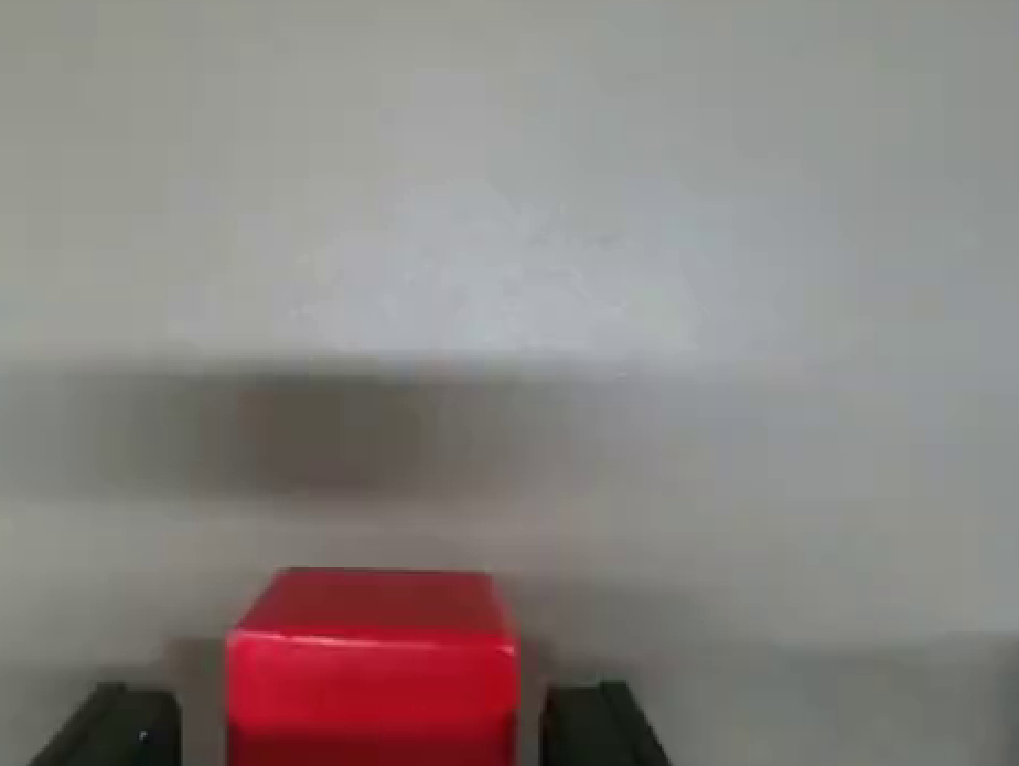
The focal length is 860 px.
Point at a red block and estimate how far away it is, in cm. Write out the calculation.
Location: (373, 678)
Edge pixels: (230, 732), (515, 738)
Span in the image = √((515 − 230)² + (738 − 732)²) = 285 px
Physical span ≈ 4.3 cm
Distance = focal length × physical span ÷ span in the image = 860 × 4.3 ÷ 285 = 13.0 cm
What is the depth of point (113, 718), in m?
0.125
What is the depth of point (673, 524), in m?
0.187
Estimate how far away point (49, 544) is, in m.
0.186
